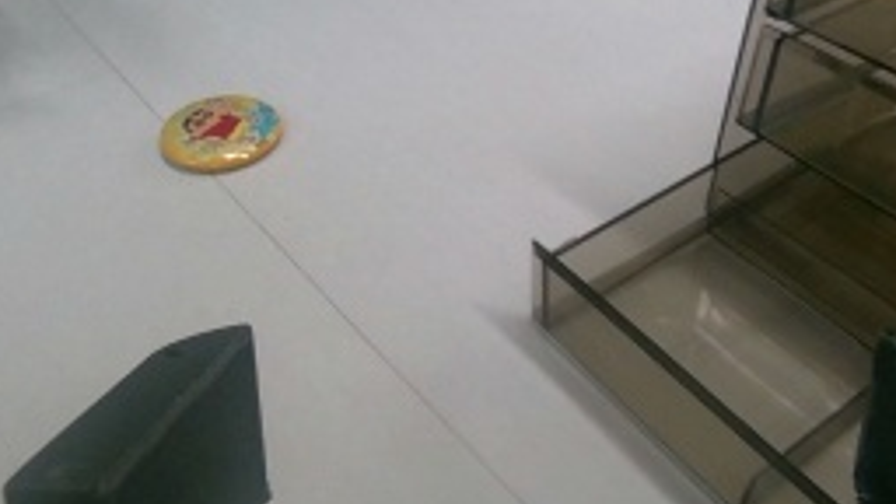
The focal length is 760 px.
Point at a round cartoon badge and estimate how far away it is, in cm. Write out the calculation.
Position in the image: (222, 131)
Opposite edges: (162, 133), (281, 133)
Size in pixels = 281 - 162 = 119 px
Physical size ~ 4.3 cm
Distance from the camera = focal length * physical size / size in pixels = 760 * 4.3 / 119 = 27.5 cm
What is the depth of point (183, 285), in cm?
23.4
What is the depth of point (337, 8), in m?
0.350
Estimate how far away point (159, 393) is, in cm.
7.6
